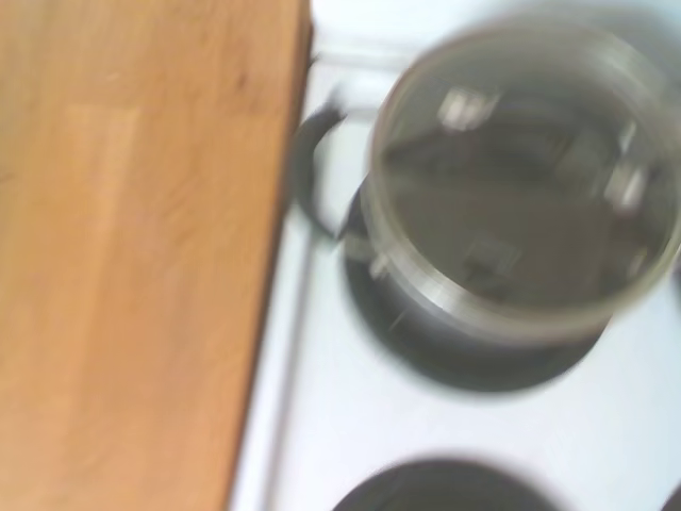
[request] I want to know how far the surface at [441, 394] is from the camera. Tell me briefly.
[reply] 0.379 meters or so.
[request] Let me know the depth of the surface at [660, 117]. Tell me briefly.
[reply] Estimated at 0.350 meters.
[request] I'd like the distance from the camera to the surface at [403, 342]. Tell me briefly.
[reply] Close to 0.376 meters.
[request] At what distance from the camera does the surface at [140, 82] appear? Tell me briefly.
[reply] 0.420 meters.
